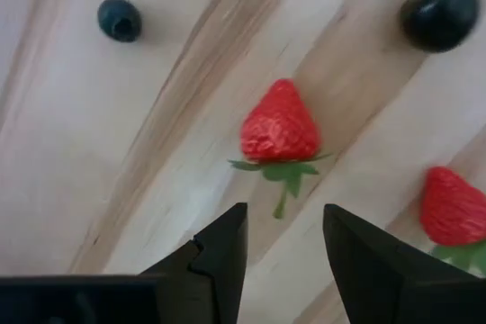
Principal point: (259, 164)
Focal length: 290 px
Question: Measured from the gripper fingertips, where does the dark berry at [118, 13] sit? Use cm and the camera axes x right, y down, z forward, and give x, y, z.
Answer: (-6.4, -7.6, 0.0)

